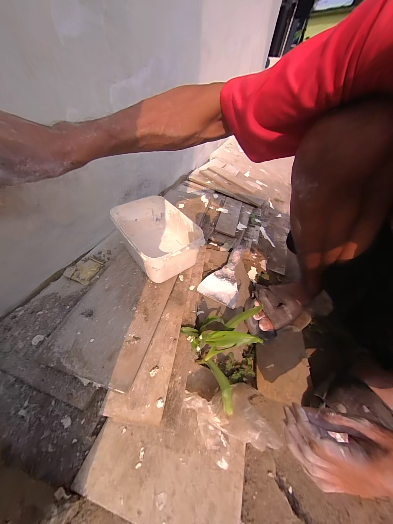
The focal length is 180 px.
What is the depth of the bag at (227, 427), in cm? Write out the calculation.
Endpoints: (186, 390), (226, 469)
Real size ≈ 15.3 cm
Size in pixels = sqrt((226 - 186)^2 + (469 - 390)^2) = 89 px
Distance from the camera = focal length * real size / size in pixels = 180 * 15.3 / 89 = 30.9 cm
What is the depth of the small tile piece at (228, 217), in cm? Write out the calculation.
Endpoints: (235, 199), (223, 234)
Real size ≈ 15.0 cm
Size in pixels = sqrt((235 - 223)^2 + (234 - 199)^2) = 37 px
Distance from the camera = focal length * real size / size in pixels = 180 * 15.0 / 37 = 73.0 cm
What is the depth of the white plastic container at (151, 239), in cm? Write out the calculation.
Endpoints: (135, 199), (179, 274)
Real size ≈ 19.6 cm
Size in pixels = sqrt((179 - 135)^2 + (274 - 199)^2) = 87 px
Distance from the camera = focal length * real size / size in pixels = 180 * 19.6 / 87 = 40.6 cm
